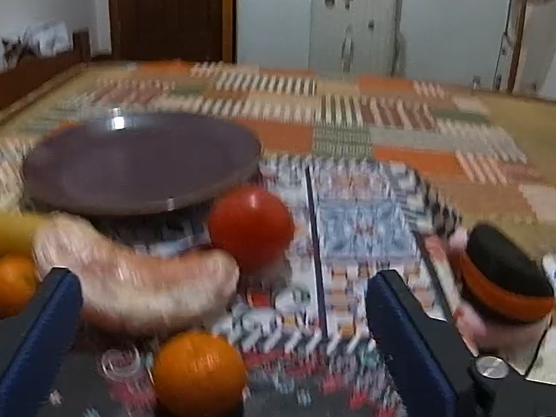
Quick check: width of the red tomato?
Answer: about 47 millimeters
What depth would a depth sensor at the camera report for the black-and-orange plush?
Answer: about 350 millimeters
camera to the red tomato distance pls
Answer: about 233 millimeters
What's the depth of the purple plate in this frame?
Answer: about 366 millimeters
